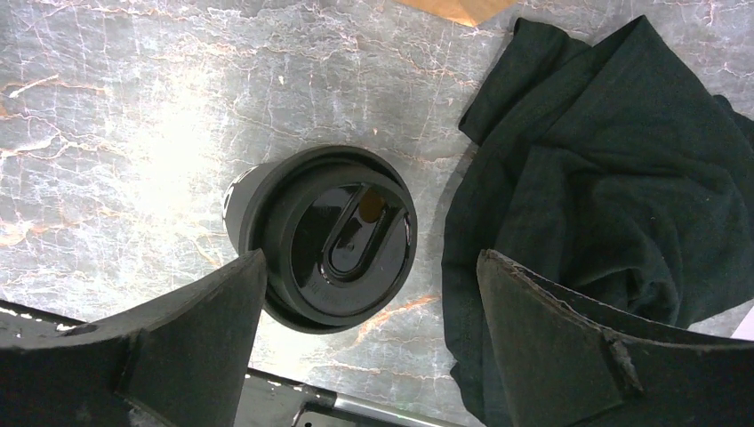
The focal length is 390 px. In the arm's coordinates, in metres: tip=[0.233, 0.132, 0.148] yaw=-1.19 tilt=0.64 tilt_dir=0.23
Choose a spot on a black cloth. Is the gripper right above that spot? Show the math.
Black cloth: pixel (605, 191)
Where the gripper would land: (365, 239)
Error right in the picture ≈ 0.163 m
Error up in the picture ≈ 0.006 m
Picture right, in the arm's axes = (cos(yaw), sin(yaw)) = (cos(-1.19), sin(-1.19)) = (0.372, -0.928)
Picture up, in the arm's axes = (-sin(yaw), cos(yaw)) = (0.928, 0.372)
Move = error right × picture right + error up × picture up = 0.163 × (0.372, -0.928) + 0.006 × (0.928, 0.372) = (0.066, -0.149) m
Target = tip + move = (0.233, 0.132) + (0.066, -0.149) = (0.299, -0.017) m
Length of the move = √(0.066² + (-0.149)²) = 0.163 m
Lined up (within 0.02 m)? 0.163 ≥ 0.02, so no
